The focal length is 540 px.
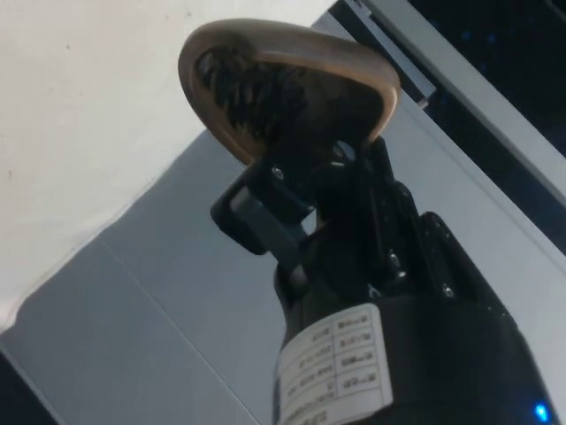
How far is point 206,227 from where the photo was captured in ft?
4.614

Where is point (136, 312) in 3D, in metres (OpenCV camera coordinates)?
(-0.391, 0.240, 1.426)

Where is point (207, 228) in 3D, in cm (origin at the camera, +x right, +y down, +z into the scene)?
(-20.2, 1.8, 140.6)

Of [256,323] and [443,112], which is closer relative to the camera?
[256,323]

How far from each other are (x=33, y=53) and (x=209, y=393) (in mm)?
1152

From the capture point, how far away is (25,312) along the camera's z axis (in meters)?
1.469

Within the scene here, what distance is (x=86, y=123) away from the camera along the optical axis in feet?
1.678

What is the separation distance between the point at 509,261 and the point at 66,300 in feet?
3.741

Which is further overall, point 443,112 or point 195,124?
point 443,112

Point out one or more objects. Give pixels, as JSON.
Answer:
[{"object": "cup", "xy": [284, 88]}]

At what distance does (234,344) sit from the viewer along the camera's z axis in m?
1.385

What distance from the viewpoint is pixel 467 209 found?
52.20 inches

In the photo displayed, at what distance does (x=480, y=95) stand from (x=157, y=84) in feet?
4.676

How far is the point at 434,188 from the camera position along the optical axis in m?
1.339

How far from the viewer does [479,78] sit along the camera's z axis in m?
1.730

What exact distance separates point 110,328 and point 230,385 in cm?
35.3

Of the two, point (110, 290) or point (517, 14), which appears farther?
point (517, 14)

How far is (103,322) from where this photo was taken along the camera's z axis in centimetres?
143.8
